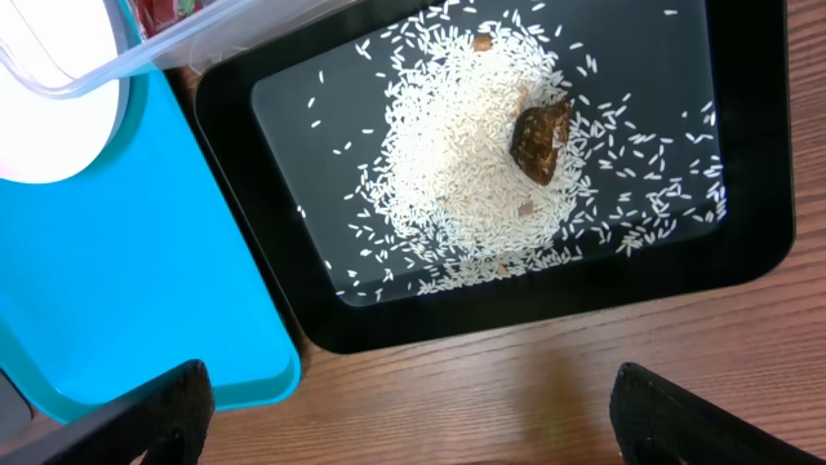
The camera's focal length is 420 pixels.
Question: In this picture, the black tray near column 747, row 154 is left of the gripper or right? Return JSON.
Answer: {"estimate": "right"}

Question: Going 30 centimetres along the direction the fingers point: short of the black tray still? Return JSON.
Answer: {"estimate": false}

